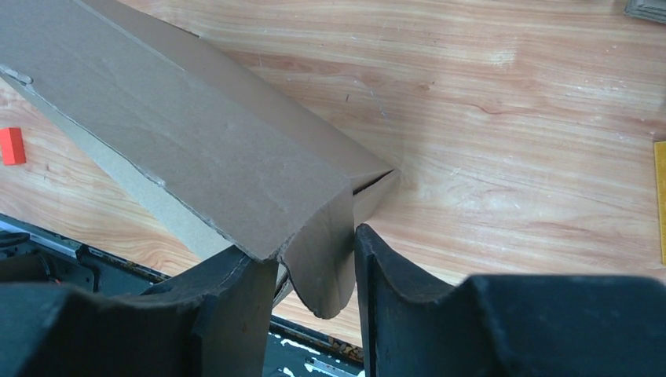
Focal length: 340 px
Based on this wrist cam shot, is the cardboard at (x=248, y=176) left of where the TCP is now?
yep
